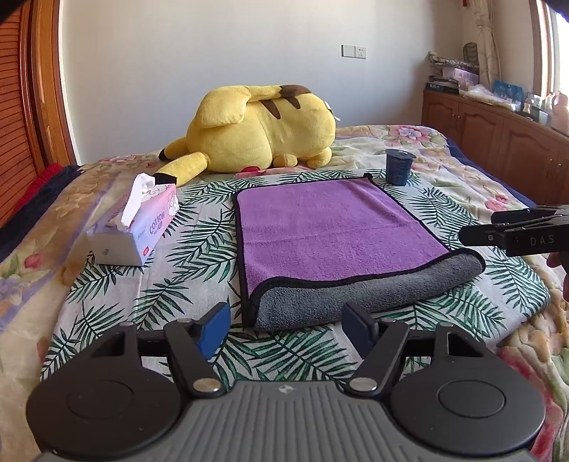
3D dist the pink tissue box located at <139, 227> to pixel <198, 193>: 20.0 centimeters
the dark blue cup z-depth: 47.4 centimeters
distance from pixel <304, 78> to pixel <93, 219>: 140.4 centimeters
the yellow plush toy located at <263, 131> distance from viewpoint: 57.7 centimeters
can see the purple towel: yes
